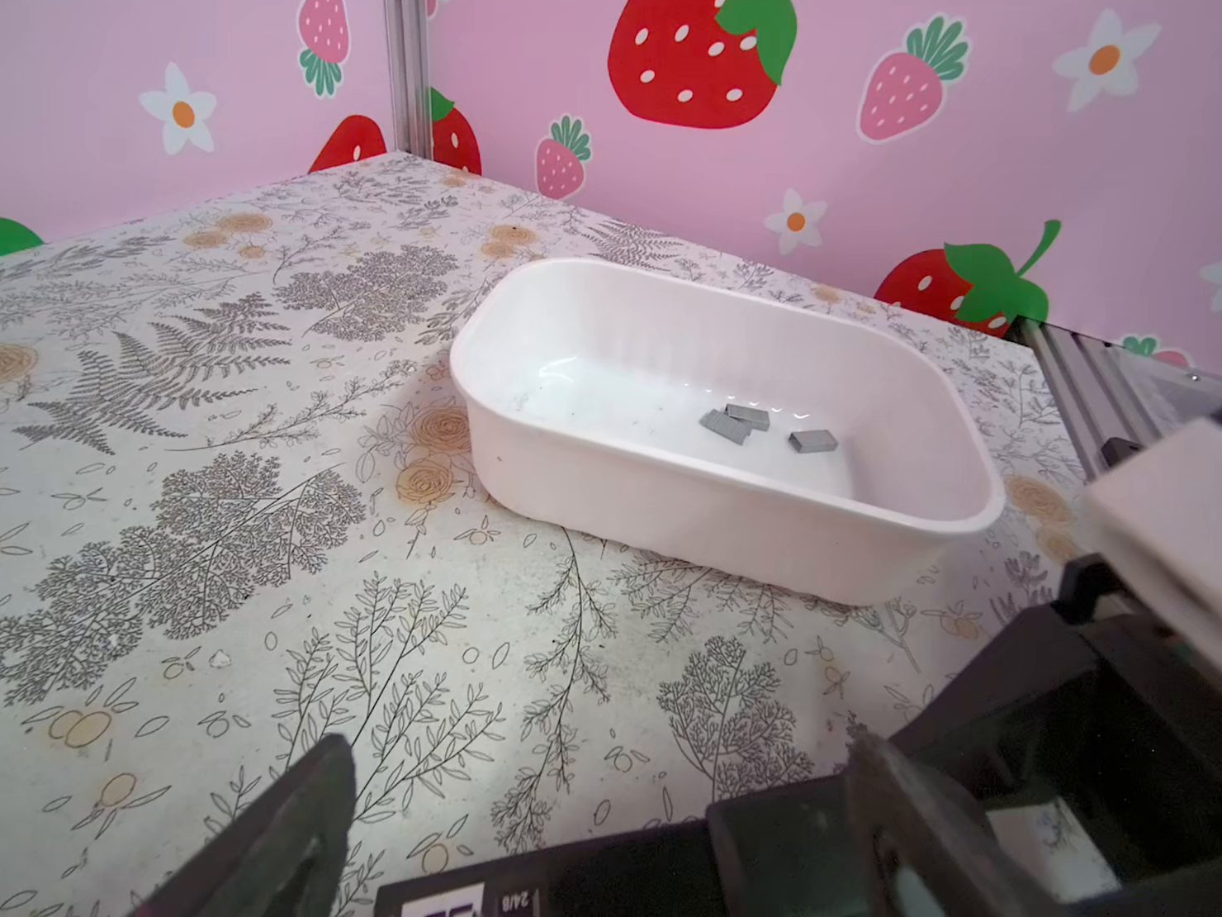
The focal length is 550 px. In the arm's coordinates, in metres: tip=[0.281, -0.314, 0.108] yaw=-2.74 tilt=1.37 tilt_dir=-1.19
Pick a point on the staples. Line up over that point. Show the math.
Staples: pixel (734, 424)
Where the gripper would land: below the picture
Offset right in the picture ~ 0.092 m
Offset up in the picture ~ 0.229 m
Picture right, in the arm's axes = (cos(yaw), sin(yaw)) = (cos(-2.74), sin(-2.74)) = (-0.920, -0.391)
Picture up, in the arm's axes = (-sin(yaw), cos(yaw)) = (0.391, -0.920)
Move = offset right * picture right + offset up * picture up = 0.092 * (-0.920, -0.391) + 0.229 * (0.391, -0.920) = (0.005, -0.247) m
Goal = tip + move = (0.281, -0.314) + (0.005, -0.247) = (0.286, -0.561) m
Distance to move = sqrt(0.005**2 + (-0.247)**2) = 0.247 m
Lined up to begin with (within 0.02 m)? 0.247 >= 0.02, so no
